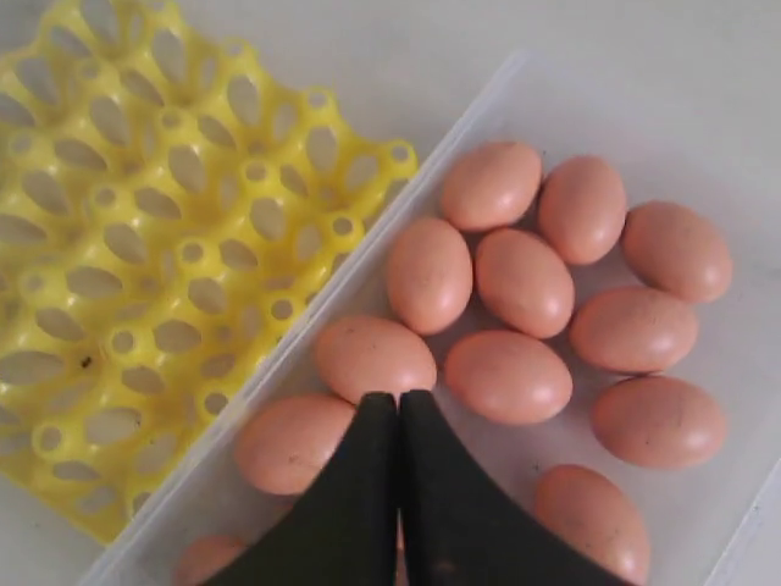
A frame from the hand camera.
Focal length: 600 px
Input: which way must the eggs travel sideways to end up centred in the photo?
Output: Left.
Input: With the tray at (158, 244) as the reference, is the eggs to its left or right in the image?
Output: Right.
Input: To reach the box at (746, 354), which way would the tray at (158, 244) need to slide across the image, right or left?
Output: Right.
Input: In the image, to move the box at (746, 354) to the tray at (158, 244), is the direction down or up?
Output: Up.
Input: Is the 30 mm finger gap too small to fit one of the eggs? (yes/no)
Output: Yes.
